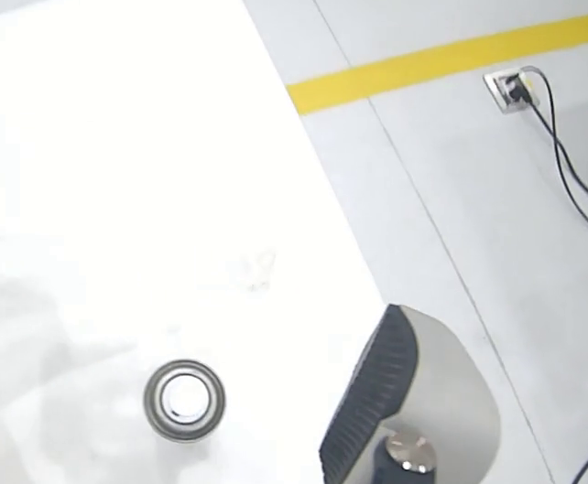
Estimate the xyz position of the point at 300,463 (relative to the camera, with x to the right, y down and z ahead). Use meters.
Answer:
(0.005, 0.155, 0.302)

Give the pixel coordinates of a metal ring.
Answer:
(188, 398)

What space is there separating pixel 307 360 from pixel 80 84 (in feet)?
0.995

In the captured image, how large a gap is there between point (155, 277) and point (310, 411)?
149mm

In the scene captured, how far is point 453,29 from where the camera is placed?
1.411 m

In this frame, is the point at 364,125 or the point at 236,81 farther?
the point at 364,125

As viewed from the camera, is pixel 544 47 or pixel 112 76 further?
pixel 544 47

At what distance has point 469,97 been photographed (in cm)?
132.3

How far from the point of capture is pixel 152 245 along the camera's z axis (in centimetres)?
33.2

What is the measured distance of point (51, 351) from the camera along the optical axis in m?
0.286

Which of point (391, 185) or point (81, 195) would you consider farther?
point (391, 185)

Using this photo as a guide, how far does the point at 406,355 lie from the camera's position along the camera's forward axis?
9.6 centimetres

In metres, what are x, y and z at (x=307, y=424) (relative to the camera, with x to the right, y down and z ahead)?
(0.009, 0.131, 0.312)

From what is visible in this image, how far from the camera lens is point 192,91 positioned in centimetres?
39.1

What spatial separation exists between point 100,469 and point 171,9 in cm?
40.6

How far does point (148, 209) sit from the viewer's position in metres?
0.342

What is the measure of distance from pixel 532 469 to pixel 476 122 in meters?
0.815

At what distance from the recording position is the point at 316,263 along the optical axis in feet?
1.172
